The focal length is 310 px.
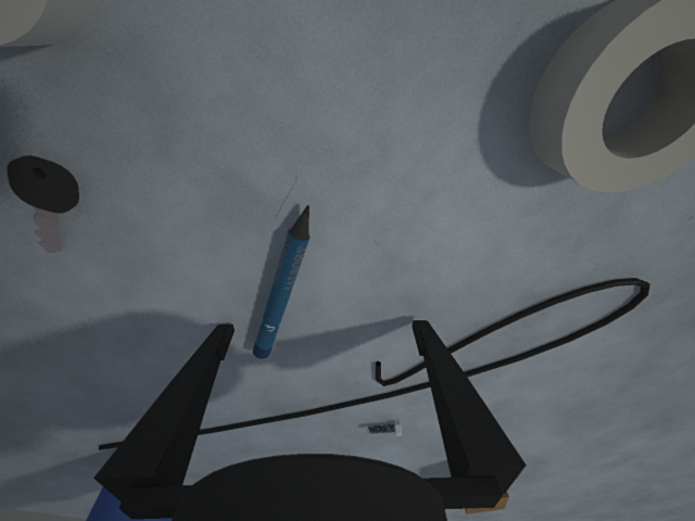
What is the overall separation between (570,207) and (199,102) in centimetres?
15.2

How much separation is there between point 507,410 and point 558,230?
0.543 ft

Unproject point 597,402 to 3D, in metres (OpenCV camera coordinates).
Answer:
(0.195, 0.110, 0.237)

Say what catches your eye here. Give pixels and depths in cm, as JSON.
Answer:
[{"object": "key", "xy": [45, 195], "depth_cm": 11.2}, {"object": "bolt", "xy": [387, 429], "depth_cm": 23.0}, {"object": "pen", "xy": [282, 283], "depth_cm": 13.5}]

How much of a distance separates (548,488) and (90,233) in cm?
49.4

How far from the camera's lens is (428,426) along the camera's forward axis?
24.4cm

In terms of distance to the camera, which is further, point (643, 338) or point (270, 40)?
point (643, 338)

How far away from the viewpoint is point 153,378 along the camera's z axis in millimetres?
186

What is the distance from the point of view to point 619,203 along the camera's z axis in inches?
5.22

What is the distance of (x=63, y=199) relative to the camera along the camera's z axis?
0.370ft

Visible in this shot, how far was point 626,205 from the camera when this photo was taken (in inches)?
5.25

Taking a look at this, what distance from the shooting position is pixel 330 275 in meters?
0.15

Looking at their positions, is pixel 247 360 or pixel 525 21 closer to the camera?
pixel 525 21

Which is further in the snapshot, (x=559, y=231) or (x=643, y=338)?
(x=643, y=338)

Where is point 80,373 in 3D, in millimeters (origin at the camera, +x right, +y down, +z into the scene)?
(-156, 67, 179)

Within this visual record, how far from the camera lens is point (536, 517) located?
42.3 cm

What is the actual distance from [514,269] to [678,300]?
0.353 ft

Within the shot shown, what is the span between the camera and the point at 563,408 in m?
0.24
